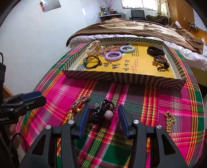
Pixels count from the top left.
Point (64, 75) has a depth from the camera of 24.4 centimeters.
As the crow flies, the striped tray near (129, 80) to point (126, 115) is 8.7 centimeters.
Looking through the camera, the green bead near (85, 62) is about 24.1 centimeters away.
The image puts point (44, 33) at a depth of 81.2 centimeters.
The distance between the lens and the striped tray near (129, 80) is 15.7 centimeters.
From the viewpoint of this photo, point (126, 115) is 8.8 centimeters away.
When point (46, 45) and point (41, 119) are compared by camera distance, the farther is point (46, 45).
